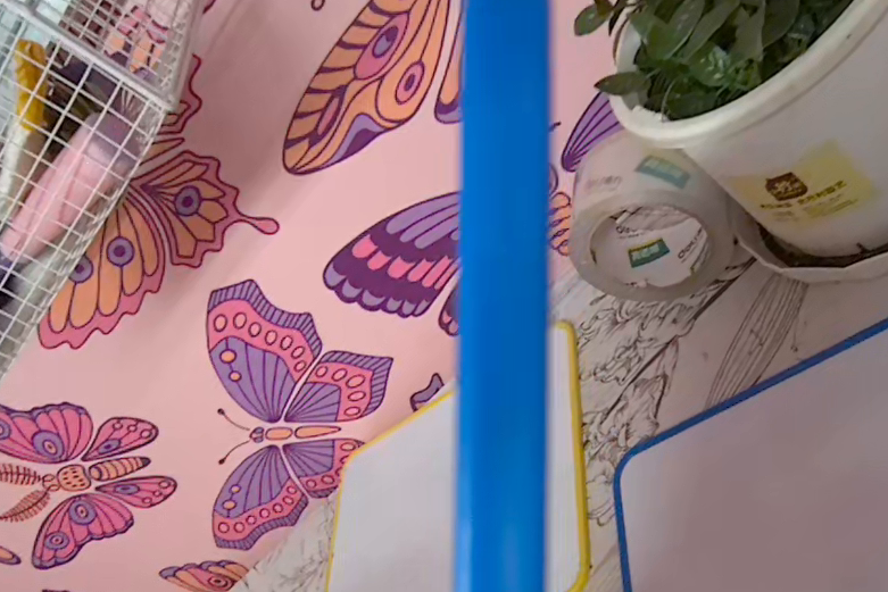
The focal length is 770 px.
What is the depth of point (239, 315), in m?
0.642
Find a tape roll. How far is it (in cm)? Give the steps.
Position in the image: (629, 197)
Endpoints: (573, 213), (730, 222)
Apparent size = √((730 − 573)² + (222 − 213)²) = 157 px
Real size ≈ 9.4 cm
Depth = focal length × real size ÷ apparent size = 770 × 9.4 ÷ 157 = 46.1 cm
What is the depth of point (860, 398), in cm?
39.6
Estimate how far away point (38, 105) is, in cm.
34.2
